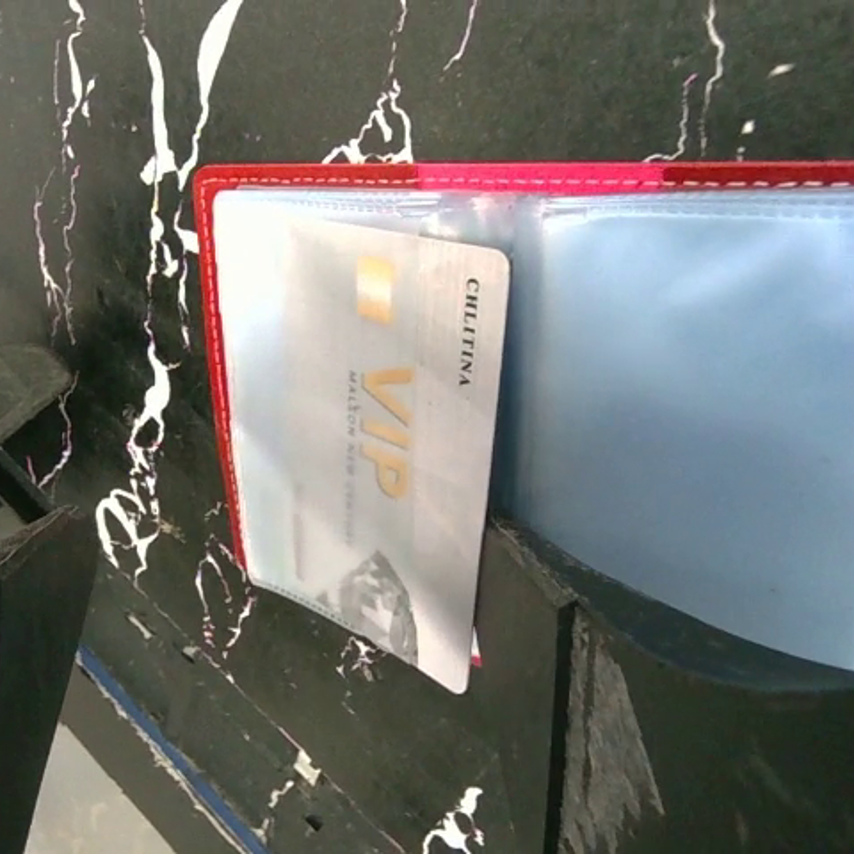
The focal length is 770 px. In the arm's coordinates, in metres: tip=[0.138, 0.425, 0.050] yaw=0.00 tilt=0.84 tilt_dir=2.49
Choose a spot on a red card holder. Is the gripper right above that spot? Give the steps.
Red card holder: pixel (630, 173)
Spot straight below the gripper: (337, 491)
Gap right in the image: about 0.046 m
Gap up in the image: about 0.066 m
Image right, in the arm's axes = (cos(yaw), sin(yaw)) = (cos(0.00), sin(0.00)) = (1.000, 0.000)
Image up, in the arm's axes = (-sin(yaw), cos(yaw)) = (0.000, 1.000)
Move = gap right * image right + gap up * image up = 0.046 * (1.000, 0.000) + 0.066 * (0.000, 1.000) = (0.046, 0.066) m
Target = tip + move = (0.138, 0.425) + (0.046, 0.066) = (0.184, 0.491) m
Distance to move = sqrt(0.046^2 + 0.066^2) = 0.080 m
Lined up (within 0.02 m)? 0.080 >= 0.02, so no
